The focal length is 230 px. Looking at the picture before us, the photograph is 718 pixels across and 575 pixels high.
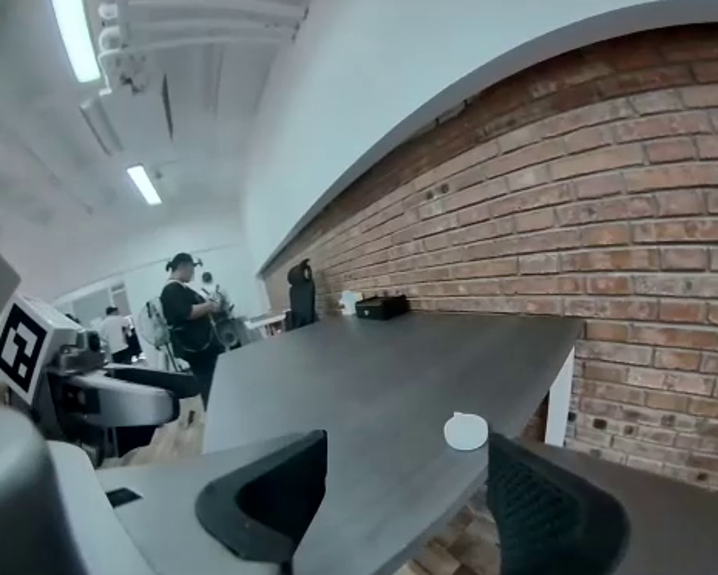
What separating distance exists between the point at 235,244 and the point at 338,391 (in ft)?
15.293

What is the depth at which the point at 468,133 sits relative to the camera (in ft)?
2.077

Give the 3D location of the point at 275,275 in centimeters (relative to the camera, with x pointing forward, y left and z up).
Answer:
(341.6, 121.3, 17.9)

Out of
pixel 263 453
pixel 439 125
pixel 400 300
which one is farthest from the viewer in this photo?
pixel 400 300

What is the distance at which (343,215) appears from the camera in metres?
1.403

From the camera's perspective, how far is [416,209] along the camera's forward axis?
89.7 centimetres

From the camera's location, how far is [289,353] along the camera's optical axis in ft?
2.636

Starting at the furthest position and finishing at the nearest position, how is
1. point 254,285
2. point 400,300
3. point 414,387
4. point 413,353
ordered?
point 254,285 > point 400,300 > point 413,353 > point 414,387

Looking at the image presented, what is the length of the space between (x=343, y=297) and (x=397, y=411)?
3.488ft

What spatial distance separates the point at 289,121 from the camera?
1.534m

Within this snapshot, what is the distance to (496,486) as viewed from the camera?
0.060 meters

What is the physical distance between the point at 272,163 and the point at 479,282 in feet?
6.882

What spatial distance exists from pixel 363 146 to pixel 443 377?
900 millimetres

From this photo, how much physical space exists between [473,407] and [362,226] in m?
1.104

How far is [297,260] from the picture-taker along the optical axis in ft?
7.701

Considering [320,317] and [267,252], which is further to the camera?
[267,252]

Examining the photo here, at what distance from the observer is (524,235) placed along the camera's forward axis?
550mm

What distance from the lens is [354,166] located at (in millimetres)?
993

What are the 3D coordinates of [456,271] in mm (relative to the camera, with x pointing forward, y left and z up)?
(782, -341, 63)

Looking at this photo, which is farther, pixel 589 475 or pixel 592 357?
pixel 592 357

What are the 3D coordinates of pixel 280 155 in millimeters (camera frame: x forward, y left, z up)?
(1803, 657, 1067)

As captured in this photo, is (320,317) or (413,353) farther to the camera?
(320,317)

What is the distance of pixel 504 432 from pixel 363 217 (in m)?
1.161
